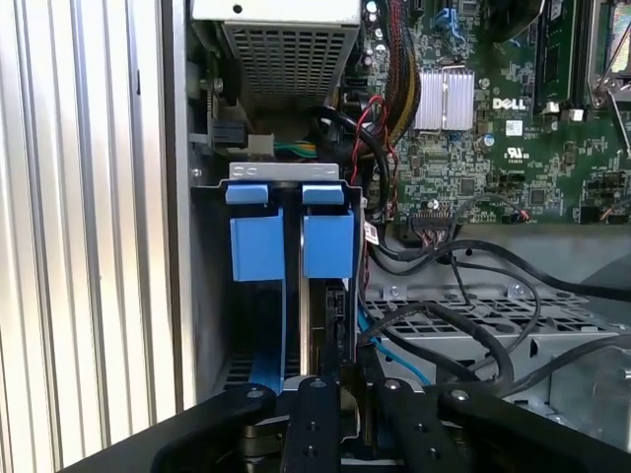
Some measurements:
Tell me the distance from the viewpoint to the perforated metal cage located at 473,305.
Estimated at 29.9 centimetres.
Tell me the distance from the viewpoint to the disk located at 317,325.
Estimated at 17.2 centimetres.
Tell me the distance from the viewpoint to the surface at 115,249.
Estimated at 30.4 centimetres.
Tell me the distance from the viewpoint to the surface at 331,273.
Estimated at 16.3 centimetres.
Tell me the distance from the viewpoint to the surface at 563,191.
Estimated at 31.3 centimetres.
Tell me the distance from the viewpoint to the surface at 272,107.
Estimated at 27.2 centimetres.
